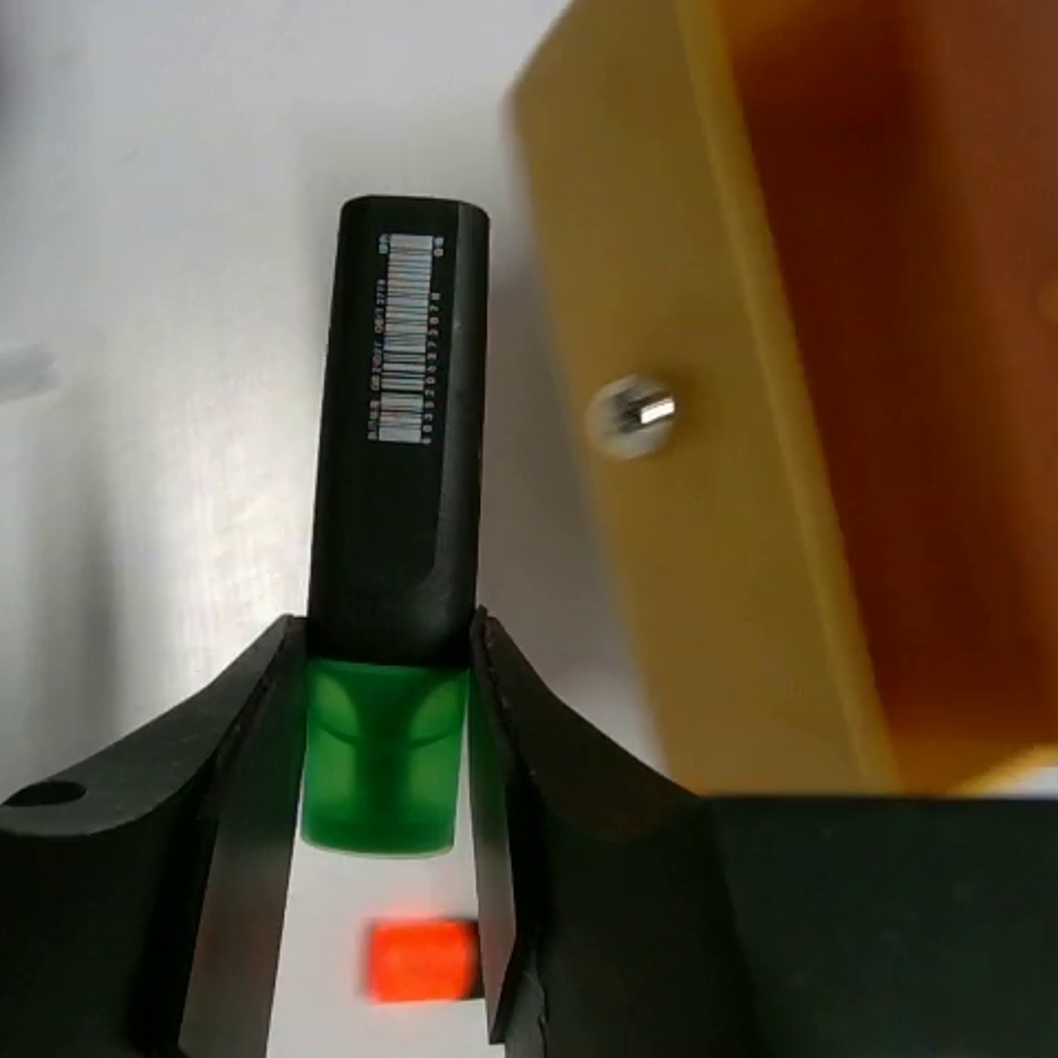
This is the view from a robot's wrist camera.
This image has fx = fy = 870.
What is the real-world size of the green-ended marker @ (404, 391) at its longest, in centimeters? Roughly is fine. about 11 cm
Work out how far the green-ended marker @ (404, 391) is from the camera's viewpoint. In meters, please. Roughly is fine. about 0.14 m
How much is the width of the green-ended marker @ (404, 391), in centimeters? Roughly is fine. about 3 cm
